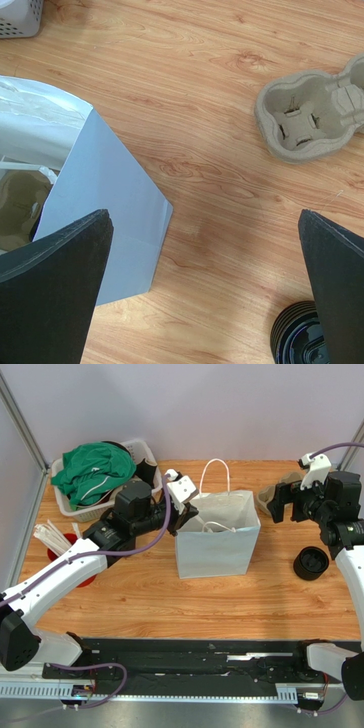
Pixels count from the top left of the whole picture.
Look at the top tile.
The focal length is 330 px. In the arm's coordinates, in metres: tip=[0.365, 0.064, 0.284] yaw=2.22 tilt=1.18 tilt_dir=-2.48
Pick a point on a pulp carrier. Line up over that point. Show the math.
Pulp carrier: pixel (17, 208)
Spot straight below the gripper: (214, 257)
Gap right in the image ≈ -0.250 m
Gap up in the image ≈ 0.061 m
Image right, in the arm's axes = (cos(yaw), sin(yaw)) = (cos(2.22), sin(2.22)) = (-0.605, 0.797)
Image up, in the arm's axes = (-sin(yaw), cos(yaw)) = (-0.797, -0.605)
Move = gap right · image right + gap up · image up = -0.250 · (-0.605, 0.797) + 0.061 · (-0.797, -0.605) = (0.103, -0.236) m
New position = tip + move = (0.365, 0.064) + (0.103, -0.236) = (0.468, -0.172) m
Length of the move = √(0.103² + (-0.236)²) = 0.257 m
Already lined up (within 0.02 m)? 0.257 ≥ 0.02, so no
